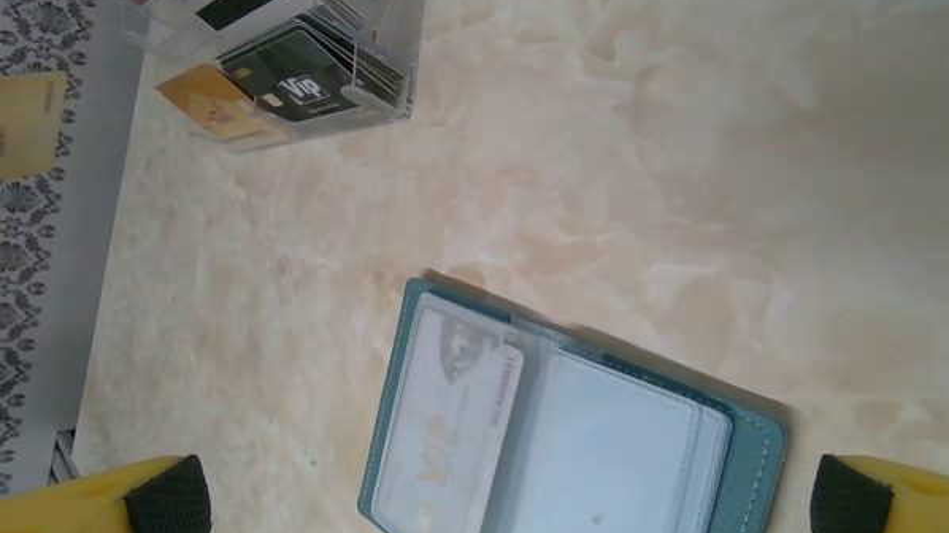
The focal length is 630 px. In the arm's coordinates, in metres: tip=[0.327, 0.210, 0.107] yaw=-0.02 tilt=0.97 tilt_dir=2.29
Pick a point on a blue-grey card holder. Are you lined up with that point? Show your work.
Blue-grey card holder: pixel (611, 506)
Going straight down, the gripper lands at: (762, 443)
Error right in the picture ~ -0.046 m
Error up in the picture ~ -0.020 m
Picture right, in the arm's axes = (cos(yaw), sin(yaw)) = (cos(-0.02), sin(-0.02)) = (1.000, -0.020)
Picture up, in the arm's axes = (-sin(yaw), cos(yaw)) = (0.020, 1.000)
Move = error right * picture right + error up * picture up = -0.046 * (1.000, -0.020) + (-0.020) * (0.020, 1.000) = (-0.046, -0.019) m
Goal = tip + move = (0.327, 0.210) + (-0.046, -0.019) = (0.281, 0.191) m
Distance to move = sqrt((-0.046)**2 + (-0.019)**2) = 0.050 m
Lined up (within 0.02 m)? 0.050 >= 0.02, so no
